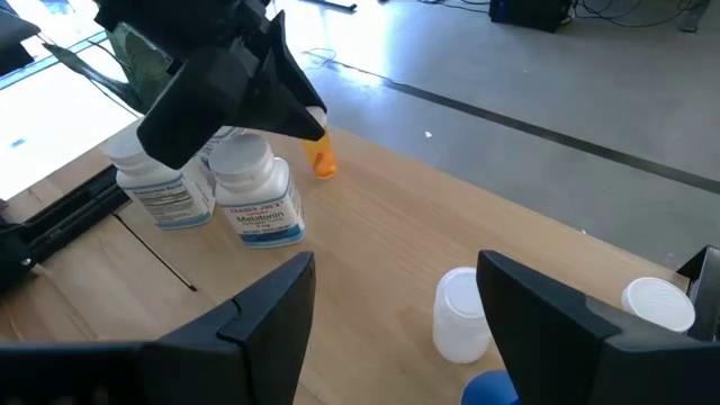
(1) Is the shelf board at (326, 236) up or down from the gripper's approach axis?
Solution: In the gripper's own frame, the vertical direction toward the shelf board at (326, 236) is down.
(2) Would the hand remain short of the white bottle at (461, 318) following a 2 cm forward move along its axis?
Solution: yes
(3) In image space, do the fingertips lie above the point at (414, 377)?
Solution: Yes.
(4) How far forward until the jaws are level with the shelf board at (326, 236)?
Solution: Counting only the direction the gripper points, the shelf board at (326, 236) is ahead of the jaw tips by 16.1 cm.
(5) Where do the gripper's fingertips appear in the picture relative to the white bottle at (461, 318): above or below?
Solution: In the picture, the gripper's fingertips are above the white bottle at (461, 318).
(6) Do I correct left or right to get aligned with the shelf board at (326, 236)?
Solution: Aligning the TCP with the shelf board at (326, 236) requires a shift to the left.
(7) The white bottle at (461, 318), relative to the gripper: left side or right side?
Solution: To center on the white bottle at (461, 318), the arm must translate right.
